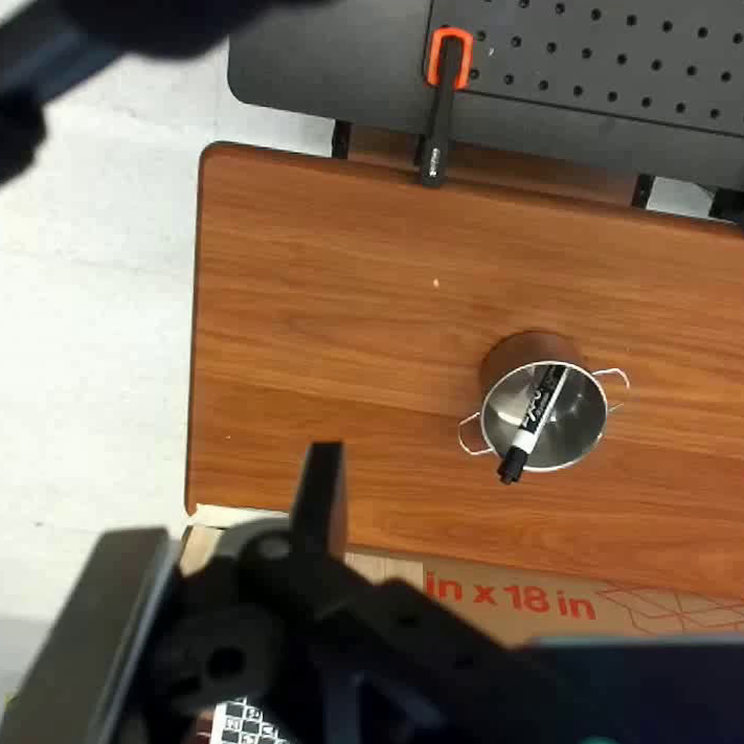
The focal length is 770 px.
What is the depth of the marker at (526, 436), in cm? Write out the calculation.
Real size: about 10.6 cm
Opposite edges: (505, 484), (559, 365)
Size in the image = sqrt((559 - 505)^2 + (484 - 365)^2) = 131 px
Depth = focal length * real size / size in the image = 770 * 10.6 / 131 = 62.3 cm
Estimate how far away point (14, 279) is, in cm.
137.3
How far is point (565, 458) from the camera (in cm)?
63.1
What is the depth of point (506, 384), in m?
0.644
